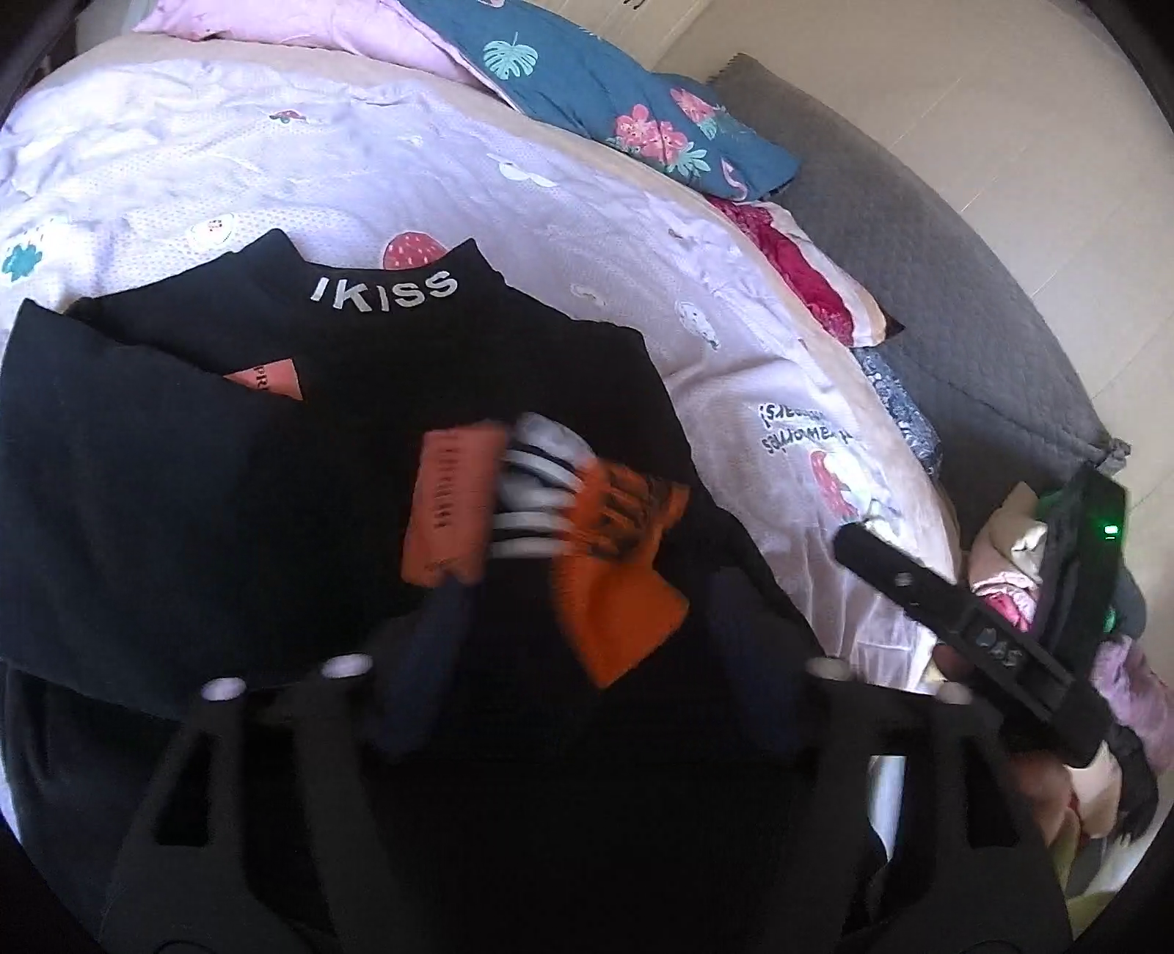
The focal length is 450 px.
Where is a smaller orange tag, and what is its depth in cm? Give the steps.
Position in the image: (454, 494)
Edges: (413, 496), (492, 511)
Size in the image = √((492 - 413)² + (511 - 496)²) = 80 px
True size ≈ 3.5 cm
Depth = focal length × true size / size in the image = 450 × 3.5 / 80 = 19.7 cm
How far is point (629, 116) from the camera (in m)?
0.779
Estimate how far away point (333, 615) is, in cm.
13.5
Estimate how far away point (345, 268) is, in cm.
22.6
